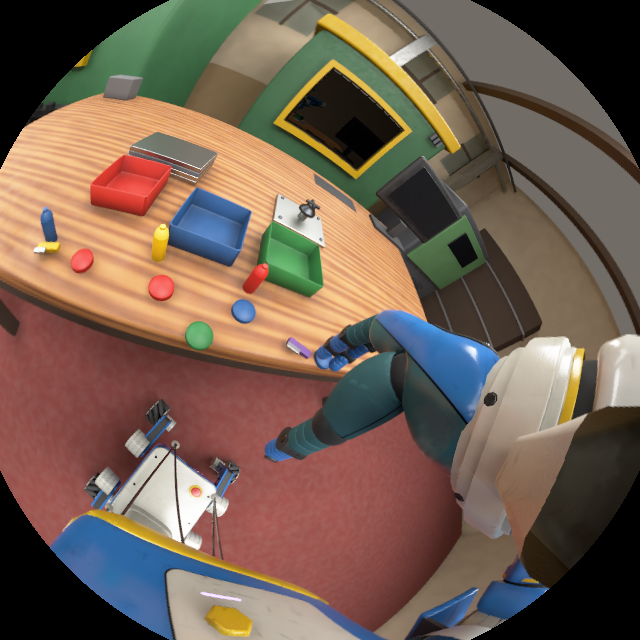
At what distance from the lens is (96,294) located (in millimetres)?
184

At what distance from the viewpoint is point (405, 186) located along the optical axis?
36.20 inches

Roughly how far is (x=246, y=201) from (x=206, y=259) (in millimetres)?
256

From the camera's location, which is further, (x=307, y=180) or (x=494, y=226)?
(x=494, y=226)

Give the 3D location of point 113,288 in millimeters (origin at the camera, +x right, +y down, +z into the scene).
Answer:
(-305, -47, 207)

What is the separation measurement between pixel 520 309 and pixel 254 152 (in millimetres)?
3277

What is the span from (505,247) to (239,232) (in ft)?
13.757

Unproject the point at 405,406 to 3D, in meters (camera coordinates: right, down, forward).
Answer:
(0.031, 0.032, 0.069)

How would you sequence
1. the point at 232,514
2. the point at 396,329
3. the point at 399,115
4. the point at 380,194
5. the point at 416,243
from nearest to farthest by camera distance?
the point at 396,329
the point at 232,514
the point at 380,194
the point at 399,115
the point at 416,243

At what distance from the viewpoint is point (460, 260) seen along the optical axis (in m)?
2.402

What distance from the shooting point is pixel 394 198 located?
0.991m

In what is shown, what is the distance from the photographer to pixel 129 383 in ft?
2.153

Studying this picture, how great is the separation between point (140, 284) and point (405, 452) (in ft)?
7.219

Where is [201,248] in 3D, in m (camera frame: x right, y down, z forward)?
(-0.207, -0.125, 0.318)

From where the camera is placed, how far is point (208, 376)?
3.100ft

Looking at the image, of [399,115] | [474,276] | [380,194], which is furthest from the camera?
[474,276]

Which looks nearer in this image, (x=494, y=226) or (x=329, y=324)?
(x=329, y=324)

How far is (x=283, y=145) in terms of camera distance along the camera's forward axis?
1359 millimetres

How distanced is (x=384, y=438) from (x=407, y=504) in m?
0.799

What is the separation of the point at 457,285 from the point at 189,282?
3510 mm

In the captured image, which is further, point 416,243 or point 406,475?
point 416,243

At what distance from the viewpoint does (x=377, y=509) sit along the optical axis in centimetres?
114.4

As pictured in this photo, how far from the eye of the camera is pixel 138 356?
735mm
